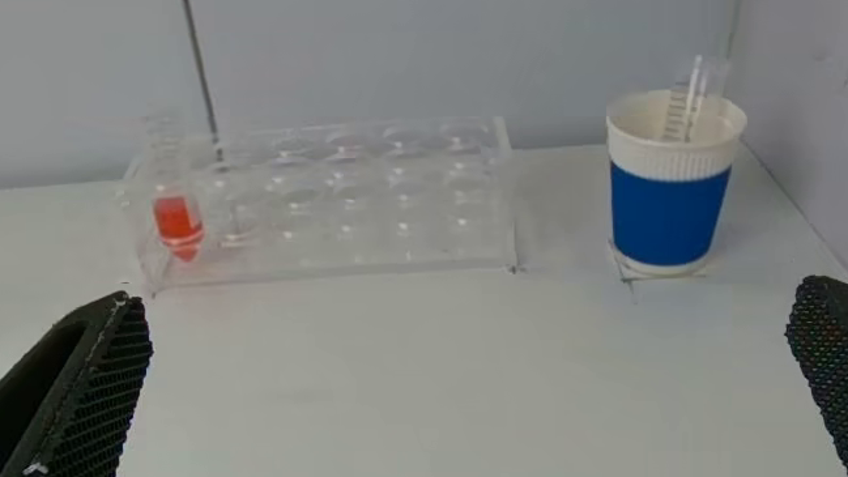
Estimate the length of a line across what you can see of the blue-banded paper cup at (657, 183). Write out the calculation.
Actual size ≈ 6.4 cm
Edge pixels: (610, 183), (727, 183)
Size in the image = 727 − 610 = 117 px
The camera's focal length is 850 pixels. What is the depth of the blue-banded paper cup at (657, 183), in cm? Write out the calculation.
Depth = focal length × actual size / size in the image = 850 × 6.4 / 117 = 46.5 cm
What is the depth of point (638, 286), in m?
0.51
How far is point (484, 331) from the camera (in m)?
0.49
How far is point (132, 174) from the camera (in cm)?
51.6
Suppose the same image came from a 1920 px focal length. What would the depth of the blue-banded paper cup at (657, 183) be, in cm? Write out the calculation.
Depth = focal length × actual size / size in the image = 1920 × 6.4 / 117 = 105.0 cm
